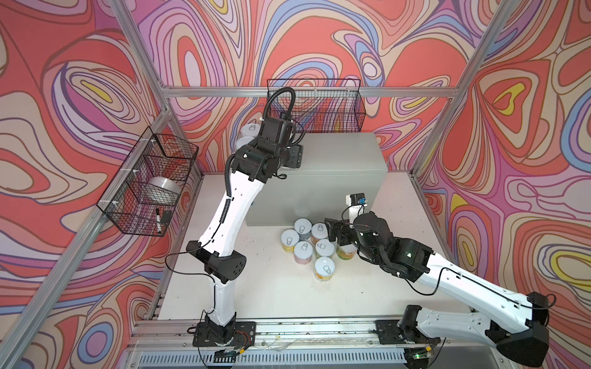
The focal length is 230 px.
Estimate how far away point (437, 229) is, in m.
1.072
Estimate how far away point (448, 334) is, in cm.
56.2
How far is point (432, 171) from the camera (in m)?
1.134
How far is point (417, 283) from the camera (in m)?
0.491
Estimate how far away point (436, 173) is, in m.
1.102
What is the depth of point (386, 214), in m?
1.071
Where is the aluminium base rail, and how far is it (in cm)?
(344, 343), 73.5 cm
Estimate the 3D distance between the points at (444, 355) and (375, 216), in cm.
56.5
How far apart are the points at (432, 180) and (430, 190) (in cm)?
5.8
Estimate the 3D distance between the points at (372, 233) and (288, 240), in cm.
47.7
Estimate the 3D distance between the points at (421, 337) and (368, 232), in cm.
41.7
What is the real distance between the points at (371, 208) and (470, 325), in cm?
49.5
